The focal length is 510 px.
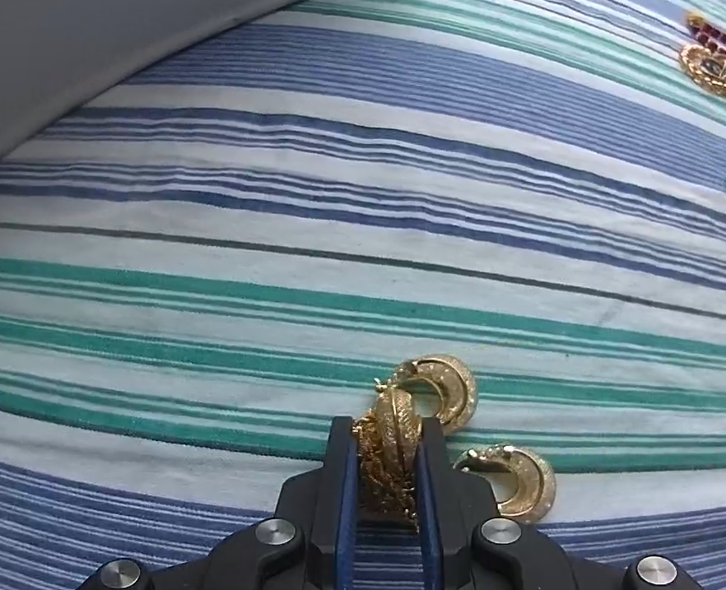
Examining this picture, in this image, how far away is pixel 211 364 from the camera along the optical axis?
0.13m

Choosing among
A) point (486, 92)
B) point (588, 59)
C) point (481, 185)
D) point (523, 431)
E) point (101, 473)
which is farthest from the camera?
point (588, 59)

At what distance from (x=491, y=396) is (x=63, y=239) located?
13.8cm

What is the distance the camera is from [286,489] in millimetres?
91

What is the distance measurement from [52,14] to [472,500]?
188 millimetres

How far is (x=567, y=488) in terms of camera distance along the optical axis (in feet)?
0.41

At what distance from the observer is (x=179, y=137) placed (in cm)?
16.5

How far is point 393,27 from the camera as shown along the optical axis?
0.708ft

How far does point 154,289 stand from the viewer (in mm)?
136

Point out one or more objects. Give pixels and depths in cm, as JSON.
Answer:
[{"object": "striped bedspread", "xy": [221, 219], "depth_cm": 15.1}]

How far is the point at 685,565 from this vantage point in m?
0.12

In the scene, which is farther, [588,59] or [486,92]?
[588,59]

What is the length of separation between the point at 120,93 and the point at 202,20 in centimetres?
4.7

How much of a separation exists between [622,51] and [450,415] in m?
0.25

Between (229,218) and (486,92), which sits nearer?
(229,218)

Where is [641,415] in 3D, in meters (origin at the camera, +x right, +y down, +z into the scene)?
(0.087, 0.038, 0.138)

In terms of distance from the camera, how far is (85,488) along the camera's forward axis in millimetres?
108

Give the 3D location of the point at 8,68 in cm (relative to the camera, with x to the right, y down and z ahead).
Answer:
(-12.2, -7.7, 12.9)
